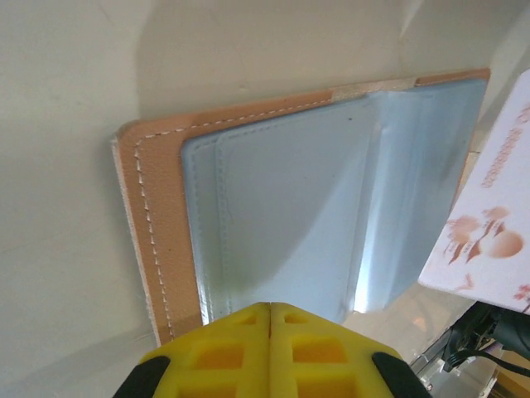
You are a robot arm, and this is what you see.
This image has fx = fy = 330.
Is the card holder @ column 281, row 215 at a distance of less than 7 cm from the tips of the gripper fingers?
Yes.

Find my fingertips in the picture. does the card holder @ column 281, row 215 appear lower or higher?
Higher.

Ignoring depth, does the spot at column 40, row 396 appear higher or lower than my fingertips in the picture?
Lower.

